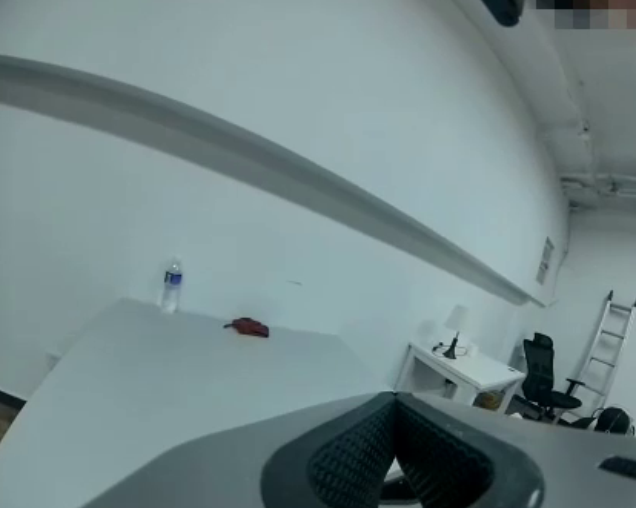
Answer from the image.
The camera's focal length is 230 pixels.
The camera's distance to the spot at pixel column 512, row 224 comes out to 105.0 cm.
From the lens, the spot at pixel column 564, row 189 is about 134.9 cm away.
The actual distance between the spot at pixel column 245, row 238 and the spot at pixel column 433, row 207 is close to 68.0 cm.
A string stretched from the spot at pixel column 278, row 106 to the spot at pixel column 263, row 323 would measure 65.1 cm.
